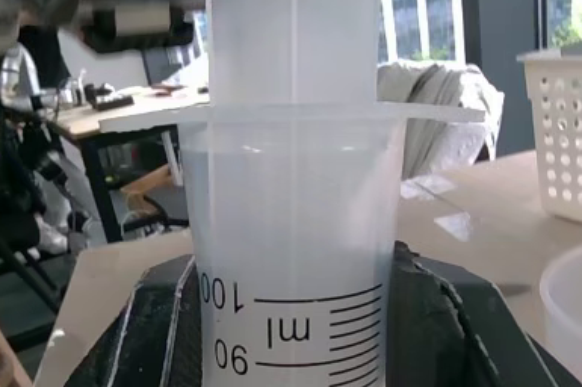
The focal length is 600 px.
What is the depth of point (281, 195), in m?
0.085
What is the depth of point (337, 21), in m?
0.084
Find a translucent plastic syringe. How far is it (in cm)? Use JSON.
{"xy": [292, 162], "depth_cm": 8.4}
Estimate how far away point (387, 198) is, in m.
0.088
